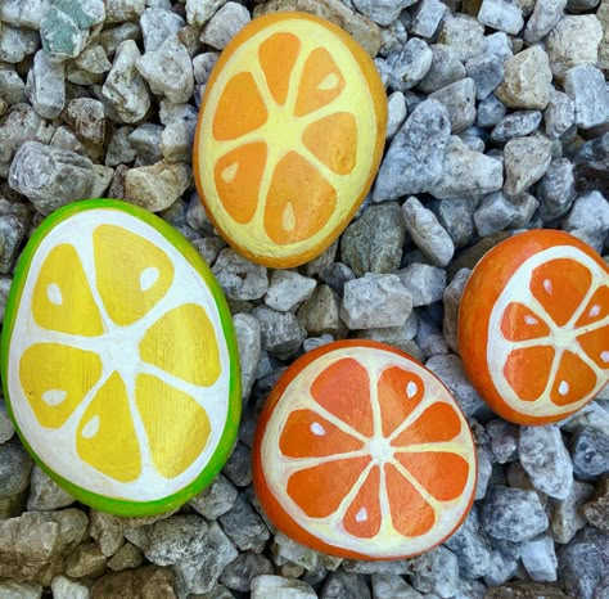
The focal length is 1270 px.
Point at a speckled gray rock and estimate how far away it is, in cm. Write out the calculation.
Location: (415, 153)
Edge pixels: (389, 198), (442, 104)
Size in the image = sqrt((442 - 389)**2 + (198 - 104)**2) = 108 px
Physical size ~ 3.7 cm
Depth = focal length * physical size / size in the image = 1270 * 3.7 / 108 = 43.5 cm
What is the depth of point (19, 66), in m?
0.436
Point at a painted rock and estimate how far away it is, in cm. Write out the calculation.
Location: (288, 136)
Edge pixels: (267, 265), (308, 16)
Size in the image = sqrt((308 - 267)**2 + (265 - 16)**2) = 252 px
Physical size ~ 8.1 cm
Depth = focal length * physical size / size in the image = 1270 * 8.1 / 252 = 40.8 cm
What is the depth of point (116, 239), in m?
0.391
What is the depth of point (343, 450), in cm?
40.1
